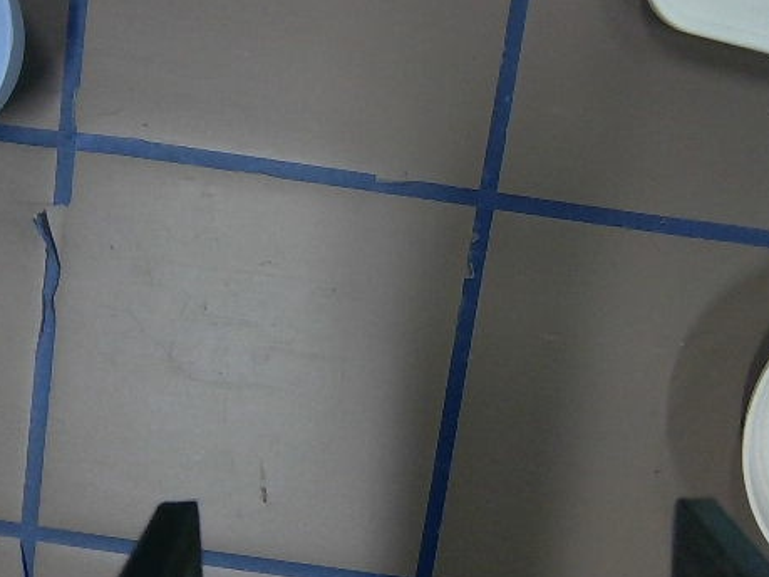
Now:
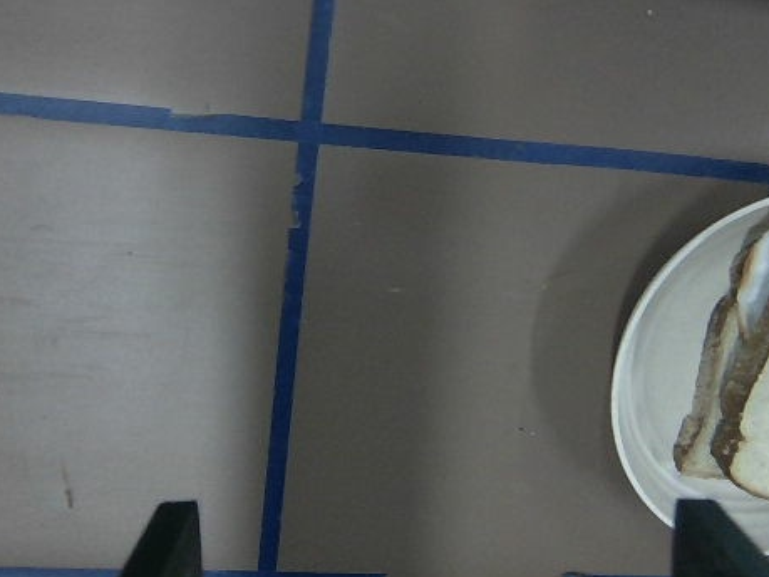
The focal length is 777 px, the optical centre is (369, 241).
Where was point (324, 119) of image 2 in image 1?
[499, 189]
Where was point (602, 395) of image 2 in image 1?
[731, 445]
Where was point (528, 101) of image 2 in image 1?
[672, 182]
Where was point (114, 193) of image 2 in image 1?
[326, 240]
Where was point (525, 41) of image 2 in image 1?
[671, 133]
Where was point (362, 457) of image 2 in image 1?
[512, 483]
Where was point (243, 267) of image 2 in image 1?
[424, 308]
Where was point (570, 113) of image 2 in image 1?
[708, 194]
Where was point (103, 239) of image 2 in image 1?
[313, 276]
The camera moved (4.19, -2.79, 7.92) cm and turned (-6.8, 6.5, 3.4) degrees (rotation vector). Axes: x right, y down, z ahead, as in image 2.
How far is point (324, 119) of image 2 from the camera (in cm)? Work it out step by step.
Same point in image 1: (499, 189)
Lens distortion: small
Without the rotation = (499, 189) rotated by (6.8, -6.5, -3.4) degrees = (405, 91)
Disparity in x = 405 - 324 = 81 px
Pixels from centre = 405 - 369 = 36 px
Depth = (focal length * move right - pixels from centre * move ahead) / disparity = (777 * 4.19 - 36 * 7.92) / 81 = (3255.63 - 285.12) / 81 = 2970.51 / 81 = 36.7 cm
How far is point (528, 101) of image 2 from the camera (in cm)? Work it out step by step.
Same point in image 1: (672, 182)
Lens distortion: small
Without the rotation = (672, 182) rotated by (6.8, -6.5, -3.4) degrees = (572, 77)
Disparity in x = 572 - 528 = 44 px
Pixels from centre = 572 - 369 = 203 px
Depth = (focal length * move right - pixels from centre * move ahead) / disparity = (777 * 4.19 - 203 * 7.92) / 44 = (3255.63 - 1607.76) / 44 = 1647.87 / 44 = 37.5 cm
